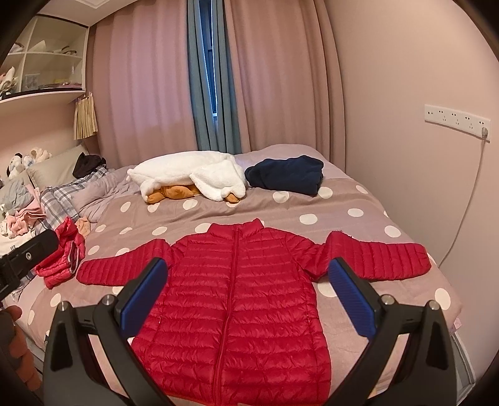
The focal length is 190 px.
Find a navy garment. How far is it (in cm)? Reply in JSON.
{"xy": [298, 175], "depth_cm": 78.7}
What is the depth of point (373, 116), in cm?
101.7
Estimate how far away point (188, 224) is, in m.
0.743
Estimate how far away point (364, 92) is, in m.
1.027
